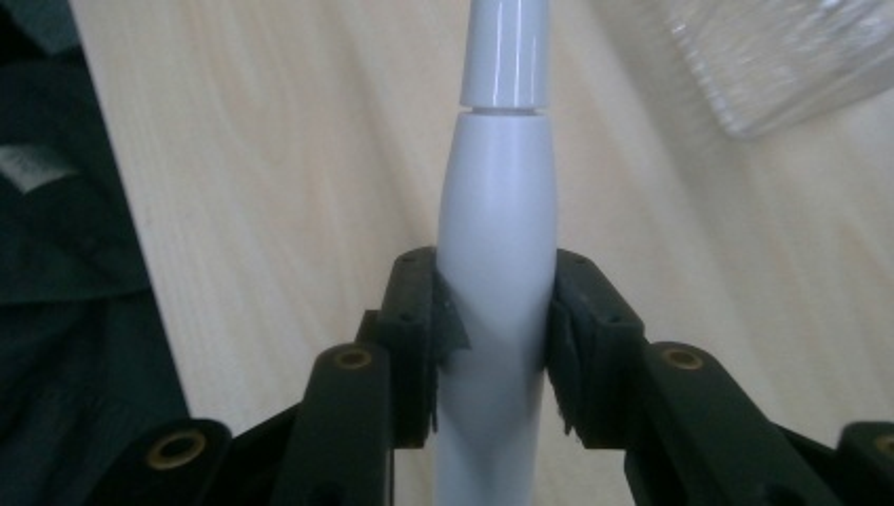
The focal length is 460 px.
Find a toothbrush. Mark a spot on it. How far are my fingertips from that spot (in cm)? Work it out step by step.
Where the fingertips would meet: at (482, 279), depth ≈ 11.2 cm
Toothbrush: at (498, 199), depth ≈ 8.0 cm
Forward = object depth − fingertip depth = 8.0 − 11.2 = -3.2 cm
Right of the fingertips ≈ 0.0 cm
Down from the fingertips ≈ -1.6 cm
Distance = √(forward² + right² + down²) = √((-3.2)² + 0.0² + (-1.6)²) = 3.6 cm
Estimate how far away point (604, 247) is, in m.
0.177
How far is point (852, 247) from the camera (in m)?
0.174
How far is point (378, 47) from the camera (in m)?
0.196
